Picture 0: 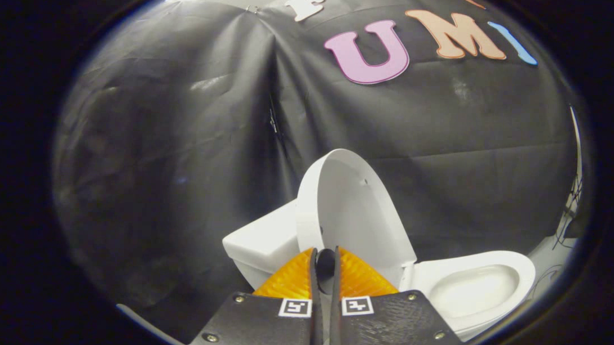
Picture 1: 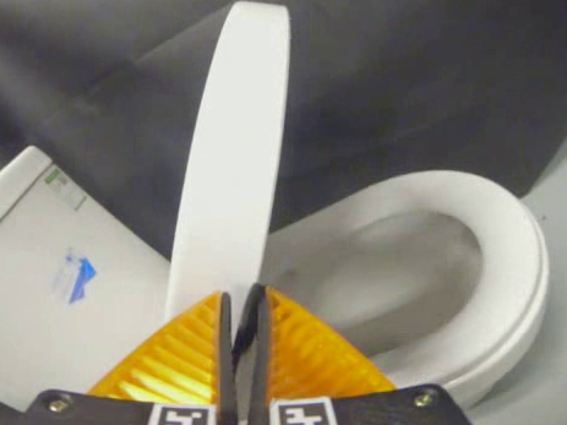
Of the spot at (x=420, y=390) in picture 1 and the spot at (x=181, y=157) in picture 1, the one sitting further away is the spot at (x=181, y=157) in picture 1.
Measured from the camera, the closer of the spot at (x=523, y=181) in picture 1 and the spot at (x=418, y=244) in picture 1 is the spot at (x=418, y=244) in picture 1.
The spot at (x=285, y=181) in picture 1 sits 79.7 centimetres from the camera.
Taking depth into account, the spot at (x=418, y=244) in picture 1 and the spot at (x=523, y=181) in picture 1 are 51.1 centimetres apart.
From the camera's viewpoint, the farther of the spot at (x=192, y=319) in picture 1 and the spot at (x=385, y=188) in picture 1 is the spot at (x=385, y=188) in picture 1.
